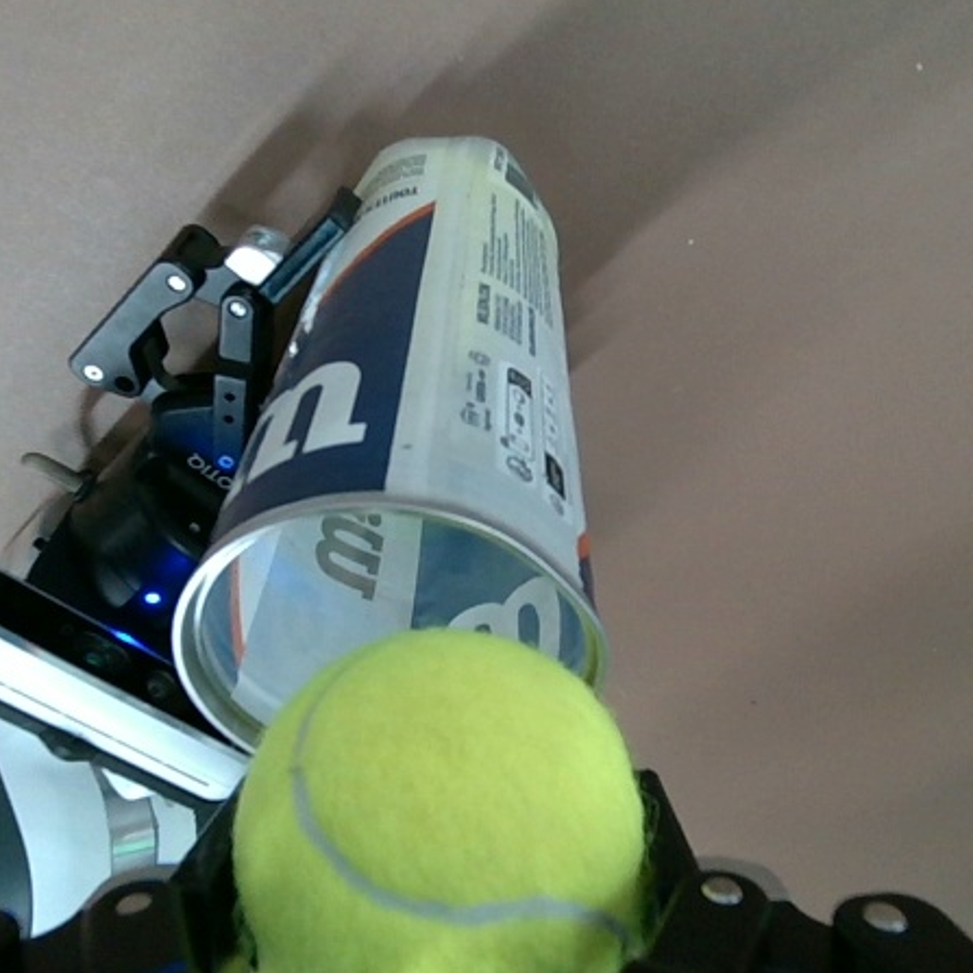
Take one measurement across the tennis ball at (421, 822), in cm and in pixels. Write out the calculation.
True span ~ 5.8 cm
Edge pixels: (236, 822), (643, 822)
Apparent span = 643 - 236 = 407 px
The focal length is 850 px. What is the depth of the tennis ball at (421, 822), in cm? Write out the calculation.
Depth = focal length * true span / apparent span = 850 * 5.8 / 407 = 12.1 cm
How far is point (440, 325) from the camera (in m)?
0.181
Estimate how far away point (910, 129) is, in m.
0.288
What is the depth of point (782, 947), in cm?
10.3
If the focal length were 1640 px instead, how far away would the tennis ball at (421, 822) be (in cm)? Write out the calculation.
Depth = focal length * true span / apparent span = 1640 * 5.8 / 407 = 23.4 cm
